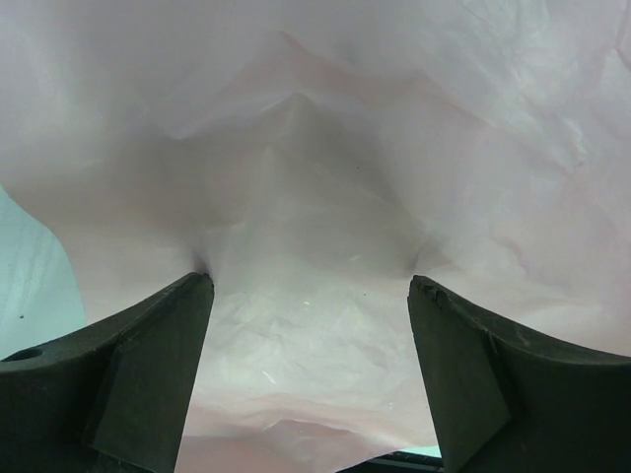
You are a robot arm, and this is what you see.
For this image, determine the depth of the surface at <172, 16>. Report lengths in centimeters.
Its depth is about 10 cm.

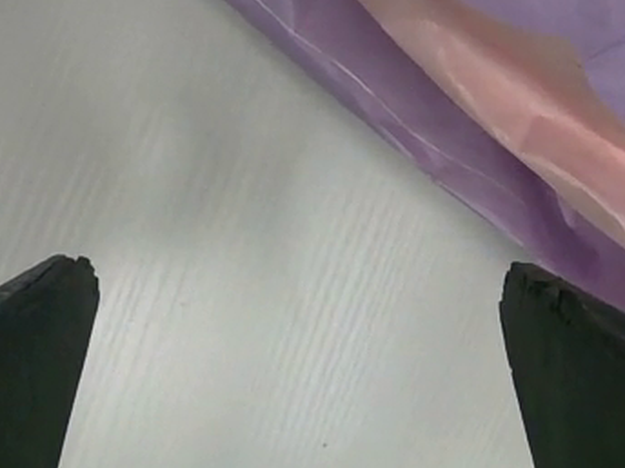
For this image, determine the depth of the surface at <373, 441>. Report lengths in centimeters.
Its depth is about 30 cm.

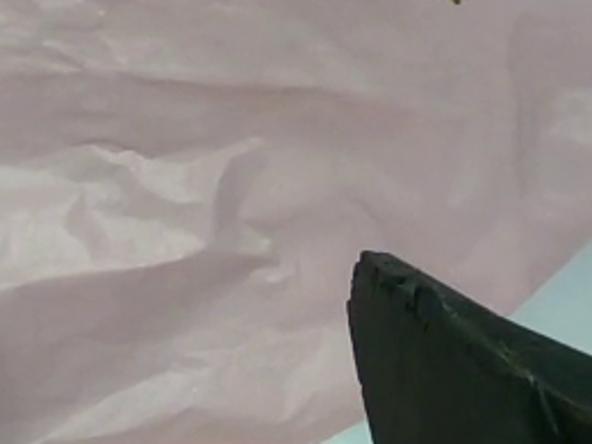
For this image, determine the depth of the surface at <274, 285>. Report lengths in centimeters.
Its depth is about 37 cm.

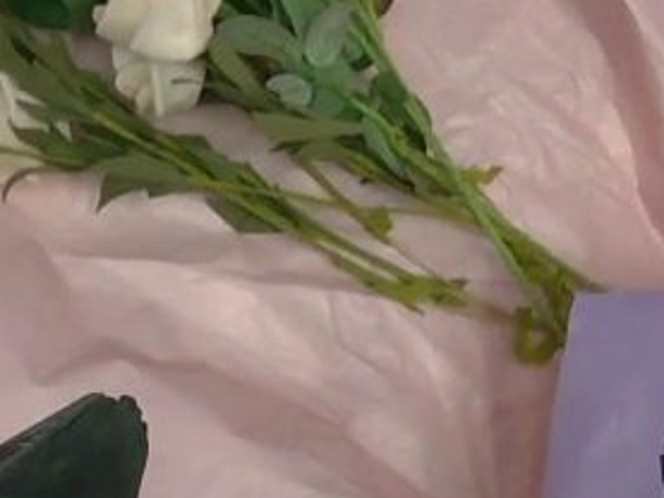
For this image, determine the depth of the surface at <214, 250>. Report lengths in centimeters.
Its depth is about 42 cm.

